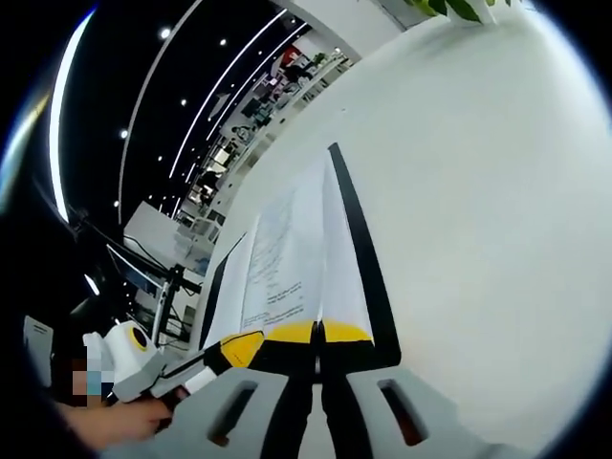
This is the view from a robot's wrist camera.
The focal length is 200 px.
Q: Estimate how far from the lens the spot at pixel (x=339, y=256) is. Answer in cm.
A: 17.0 centimetres
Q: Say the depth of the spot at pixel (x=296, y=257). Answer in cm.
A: 21.5 centimetres
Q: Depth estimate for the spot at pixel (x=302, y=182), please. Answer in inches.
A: 12.7 inches
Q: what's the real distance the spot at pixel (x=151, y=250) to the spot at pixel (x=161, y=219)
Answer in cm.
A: 80.3 centimetres
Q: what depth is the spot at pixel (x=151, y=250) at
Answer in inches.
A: 128.4 inches
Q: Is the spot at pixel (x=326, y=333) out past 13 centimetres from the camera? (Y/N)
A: N
